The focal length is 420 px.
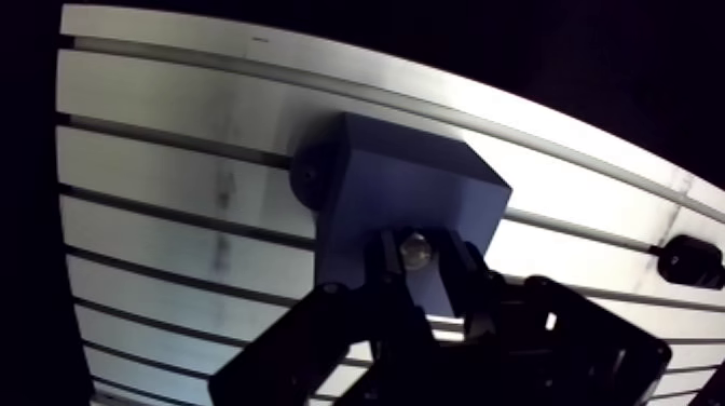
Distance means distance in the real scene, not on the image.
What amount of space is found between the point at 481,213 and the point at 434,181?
0.091ft

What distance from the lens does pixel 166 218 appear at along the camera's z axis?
25.0 cm

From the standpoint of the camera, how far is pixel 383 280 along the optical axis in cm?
13.5

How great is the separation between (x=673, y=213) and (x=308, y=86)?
1.007ft

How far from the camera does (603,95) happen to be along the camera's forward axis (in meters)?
0.23

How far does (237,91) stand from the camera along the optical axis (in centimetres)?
21.7

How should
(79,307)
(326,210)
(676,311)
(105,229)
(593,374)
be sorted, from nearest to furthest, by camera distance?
(593,374) < (326,210) < (105,229) < (79,307) < (676,311)

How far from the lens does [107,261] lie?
0.26 meters

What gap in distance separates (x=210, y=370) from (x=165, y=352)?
0.133 feet

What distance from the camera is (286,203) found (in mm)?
248

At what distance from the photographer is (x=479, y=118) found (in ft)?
0.76

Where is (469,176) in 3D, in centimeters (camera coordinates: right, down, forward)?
(5.2, -1.3, 17.0)

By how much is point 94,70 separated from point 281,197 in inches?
5.54

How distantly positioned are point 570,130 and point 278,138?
0.18 meters

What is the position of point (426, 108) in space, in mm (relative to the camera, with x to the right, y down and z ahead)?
(46, -57, 231)

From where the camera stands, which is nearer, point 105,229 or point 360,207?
point 360,207

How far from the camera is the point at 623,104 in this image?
8.96 inches

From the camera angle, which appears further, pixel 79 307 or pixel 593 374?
pixel 79 307

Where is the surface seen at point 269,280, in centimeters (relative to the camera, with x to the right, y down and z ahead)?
(-5.2, 4.9, 27.2)

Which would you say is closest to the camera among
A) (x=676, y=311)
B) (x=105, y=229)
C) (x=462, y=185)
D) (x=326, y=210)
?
(x=462, y=185)

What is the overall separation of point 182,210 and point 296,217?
0.07 meters

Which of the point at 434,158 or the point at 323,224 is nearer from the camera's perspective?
the point at 434,158

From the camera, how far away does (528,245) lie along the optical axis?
27.0 cm
